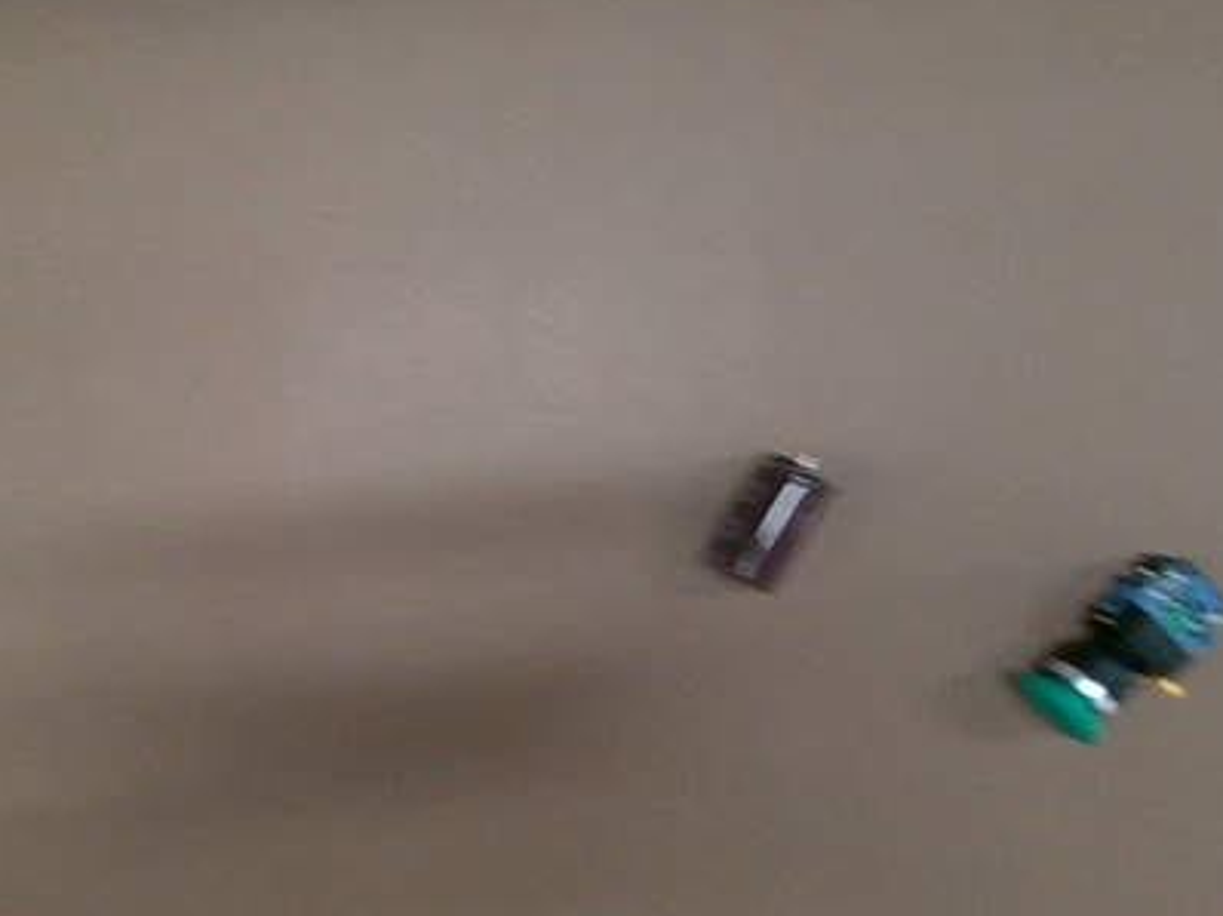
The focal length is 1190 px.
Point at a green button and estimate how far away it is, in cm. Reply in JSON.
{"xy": [1123, 647], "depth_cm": 47.1}
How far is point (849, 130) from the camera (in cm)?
47.5
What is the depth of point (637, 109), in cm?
47.8
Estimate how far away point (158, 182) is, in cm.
49.1
